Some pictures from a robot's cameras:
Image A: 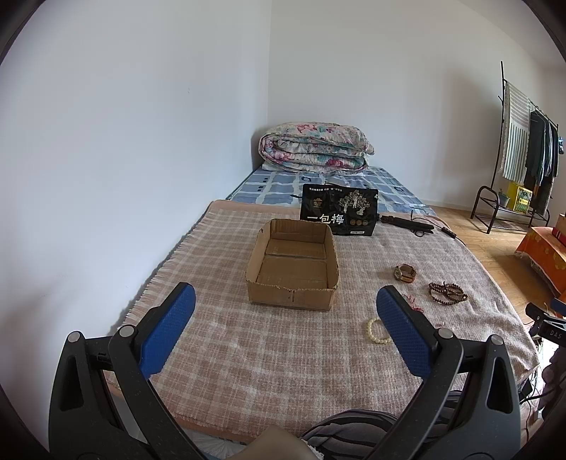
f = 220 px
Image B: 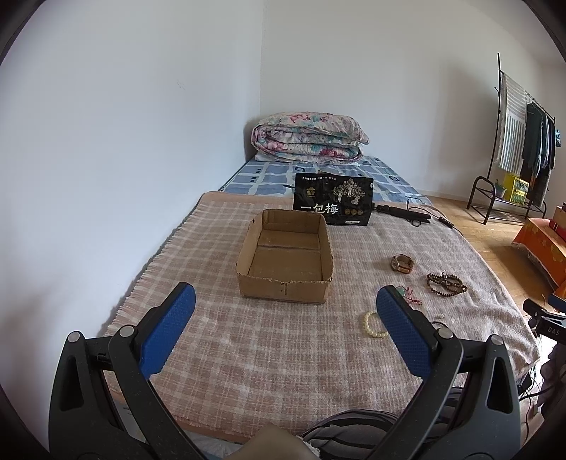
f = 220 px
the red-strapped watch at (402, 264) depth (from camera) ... 19 in.
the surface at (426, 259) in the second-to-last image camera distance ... 21 in.
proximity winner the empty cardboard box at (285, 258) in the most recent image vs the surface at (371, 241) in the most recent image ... The empty cardboard box at (285, 258) in the most recent image.
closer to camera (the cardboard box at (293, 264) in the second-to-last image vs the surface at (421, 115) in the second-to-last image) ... The cardboard box at (293, 264) in the second-to-last image.
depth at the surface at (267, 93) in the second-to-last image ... 63 in.
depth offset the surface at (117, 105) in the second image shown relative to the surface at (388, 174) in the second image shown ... -40 in.
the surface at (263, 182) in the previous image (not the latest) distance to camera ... 47 in.
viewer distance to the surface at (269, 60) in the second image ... 56 in.
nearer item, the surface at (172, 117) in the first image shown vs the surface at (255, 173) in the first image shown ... The surface at (172, 117) in the first image shown.
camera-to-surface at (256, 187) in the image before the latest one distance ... 43 in.
